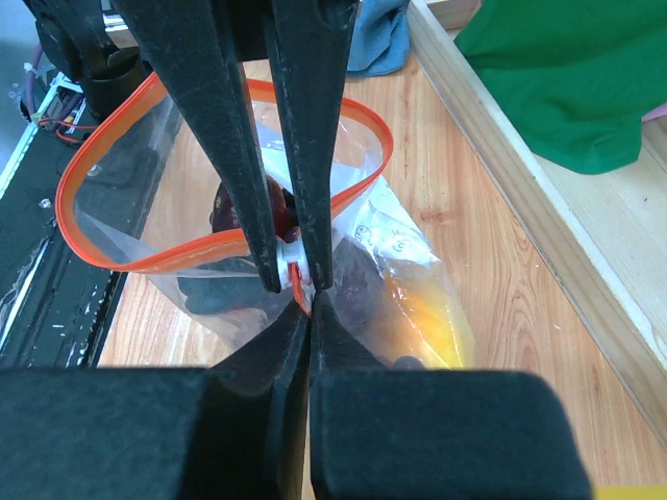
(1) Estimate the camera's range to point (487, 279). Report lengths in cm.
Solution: 41 centimetres
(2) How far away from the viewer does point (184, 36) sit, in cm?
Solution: 8 centimetres
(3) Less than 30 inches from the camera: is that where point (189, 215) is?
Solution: yes
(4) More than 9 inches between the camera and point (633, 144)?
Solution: yes
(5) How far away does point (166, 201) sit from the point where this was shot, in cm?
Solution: 40 centimetres
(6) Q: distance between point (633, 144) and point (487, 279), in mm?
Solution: 269 millimetres
